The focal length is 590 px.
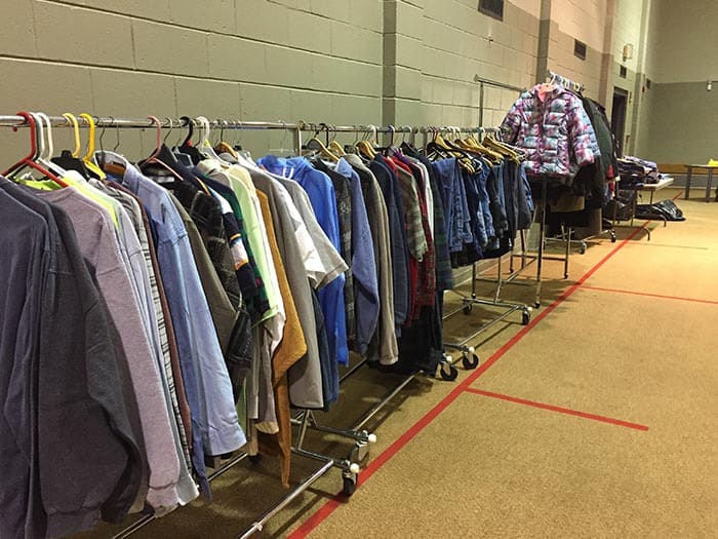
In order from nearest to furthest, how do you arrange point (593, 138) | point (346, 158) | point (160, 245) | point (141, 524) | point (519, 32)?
point (160, 245) → point (141, 524) → point (346, 158) → point (593, 138) → point (519, 32)

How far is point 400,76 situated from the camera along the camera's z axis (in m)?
4.00

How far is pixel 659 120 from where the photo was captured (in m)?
14.1

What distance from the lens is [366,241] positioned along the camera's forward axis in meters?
2.20

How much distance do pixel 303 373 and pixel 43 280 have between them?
934mm

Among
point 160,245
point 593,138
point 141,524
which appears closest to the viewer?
point 160,245

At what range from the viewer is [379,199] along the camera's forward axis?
7.58ft

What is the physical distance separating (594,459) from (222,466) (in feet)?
5.27

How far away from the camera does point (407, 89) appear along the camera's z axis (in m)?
4.11

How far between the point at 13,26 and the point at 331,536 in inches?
82.8

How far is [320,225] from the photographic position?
207 cm

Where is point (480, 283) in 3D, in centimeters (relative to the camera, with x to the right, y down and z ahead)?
(114, 13, 553)

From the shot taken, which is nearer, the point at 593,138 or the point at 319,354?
the point at 319,354

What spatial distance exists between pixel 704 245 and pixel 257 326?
285 inches

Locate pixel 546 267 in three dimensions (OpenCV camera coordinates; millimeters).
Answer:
(1976, -22, 6211)

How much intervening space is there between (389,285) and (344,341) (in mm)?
343

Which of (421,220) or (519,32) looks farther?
(519,32)

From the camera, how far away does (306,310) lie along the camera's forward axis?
1.86 m

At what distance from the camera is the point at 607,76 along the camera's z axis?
890cm

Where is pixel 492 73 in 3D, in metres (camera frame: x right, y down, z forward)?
(1.25, -1.83, 5.49)

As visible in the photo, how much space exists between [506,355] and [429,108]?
197cm

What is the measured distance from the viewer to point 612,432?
283cm

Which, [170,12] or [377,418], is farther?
[377,418]
